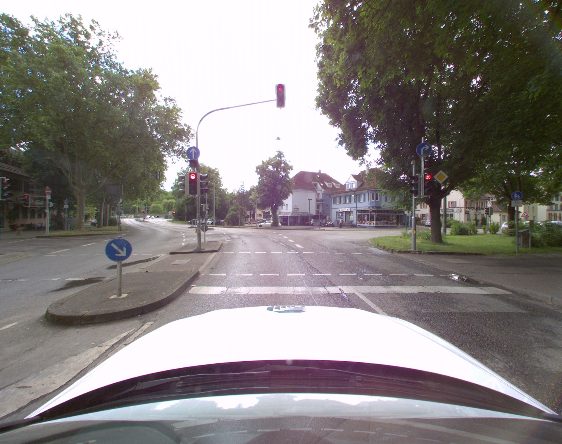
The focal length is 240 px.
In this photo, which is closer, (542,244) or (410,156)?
(410,156)

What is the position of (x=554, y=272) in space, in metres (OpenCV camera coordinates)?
(7.87, 1.44, 6.78)

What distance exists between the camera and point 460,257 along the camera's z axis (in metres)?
9.53

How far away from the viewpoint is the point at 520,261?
28.8ft

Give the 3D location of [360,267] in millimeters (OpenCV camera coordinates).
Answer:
(2465, 1381, 7332)

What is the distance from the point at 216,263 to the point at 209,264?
0.32m

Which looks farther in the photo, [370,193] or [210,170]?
[210,170]

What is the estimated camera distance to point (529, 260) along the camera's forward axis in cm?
918

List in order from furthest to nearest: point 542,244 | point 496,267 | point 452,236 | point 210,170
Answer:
1. point 210,170
2. point 452,236
3. point 542,244
4. point 496,267

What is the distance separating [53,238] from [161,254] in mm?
15583

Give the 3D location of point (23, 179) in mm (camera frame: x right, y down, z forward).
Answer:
(-31270, -5086, 28894)

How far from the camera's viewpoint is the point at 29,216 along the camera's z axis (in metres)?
30.3

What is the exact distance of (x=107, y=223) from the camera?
42.5 metres

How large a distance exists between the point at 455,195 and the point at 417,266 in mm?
54999

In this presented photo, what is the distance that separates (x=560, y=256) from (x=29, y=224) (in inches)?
1912

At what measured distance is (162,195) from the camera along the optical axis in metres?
53.8

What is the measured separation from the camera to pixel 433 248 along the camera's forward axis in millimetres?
10758

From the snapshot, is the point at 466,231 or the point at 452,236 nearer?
the point at 452,236

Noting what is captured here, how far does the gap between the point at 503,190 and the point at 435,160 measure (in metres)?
13.8

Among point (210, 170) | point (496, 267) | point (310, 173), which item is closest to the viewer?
point (496, 267)

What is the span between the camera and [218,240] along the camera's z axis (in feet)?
52.1

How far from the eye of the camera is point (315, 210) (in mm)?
58234

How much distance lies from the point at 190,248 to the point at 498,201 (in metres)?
29.0
